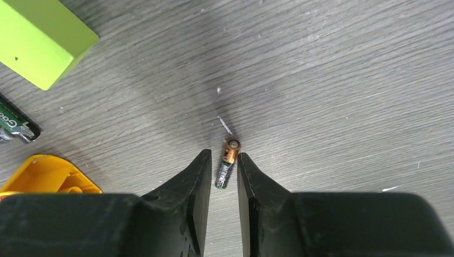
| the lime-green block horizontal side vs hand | left |
